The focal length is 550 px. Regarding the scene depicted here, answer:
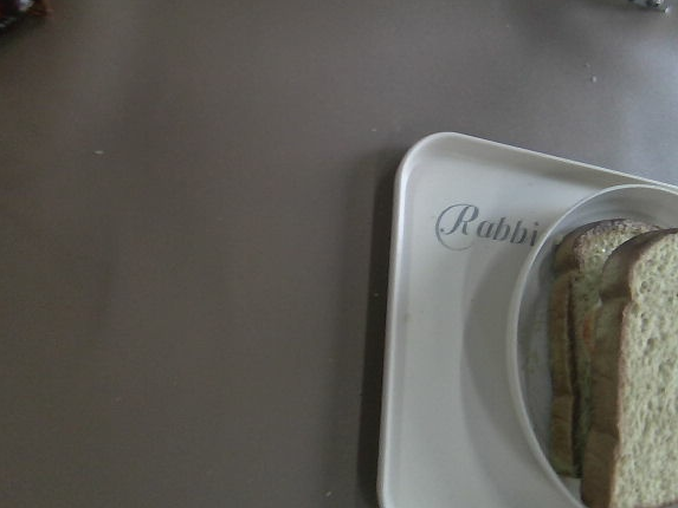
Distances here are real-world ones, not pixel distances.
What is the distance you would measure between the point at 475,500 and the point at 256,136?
0.22 meters

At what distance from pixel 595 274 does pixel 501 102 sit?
0.381 ft

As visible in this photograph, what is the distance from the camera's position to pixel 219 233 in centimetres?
26.6

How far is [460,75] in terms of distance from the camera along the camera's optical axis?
1.067ft

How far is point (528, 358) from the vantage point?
30.9 centimetres

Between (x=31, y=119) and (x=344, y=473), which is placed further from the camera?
(x=344, y=473)

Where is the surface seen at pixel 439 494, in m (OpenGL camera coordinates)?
(0.052, -0.124, -0.284)

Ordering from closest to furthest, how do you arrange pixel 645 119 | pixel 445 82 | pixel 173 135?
pixel 173 135 → pixel 445 82 → pixel 645 119

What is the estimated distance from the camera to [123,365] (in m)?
0.24

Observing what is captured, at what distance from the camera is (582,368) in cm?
29.5

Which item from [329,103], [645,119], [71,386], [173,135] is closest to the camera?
[71,386]

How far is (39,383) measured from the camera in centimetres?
23.4

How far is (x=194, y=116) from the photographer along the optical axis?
26.9cm

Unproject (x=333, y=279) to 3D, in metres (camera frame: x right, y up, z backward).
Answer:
(-0.003, -0.013, -0.282)

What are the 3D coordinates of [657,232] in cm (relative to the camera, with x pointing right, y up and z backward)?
(16.9, 1.2, -29.1)

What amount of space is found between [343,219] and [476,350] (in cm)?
10.3

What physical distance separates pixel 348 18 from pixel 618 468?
272mm

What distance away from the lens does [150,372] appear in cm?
24.8

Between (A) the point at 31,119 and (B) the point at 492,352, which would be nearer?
(A) the point at 31,119

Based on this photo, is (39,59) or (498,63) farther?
(498,63)

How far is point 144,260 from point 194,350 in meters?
0.05

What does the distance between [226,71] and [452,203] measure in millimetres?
141

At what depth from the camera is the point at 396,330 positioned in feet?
0.94
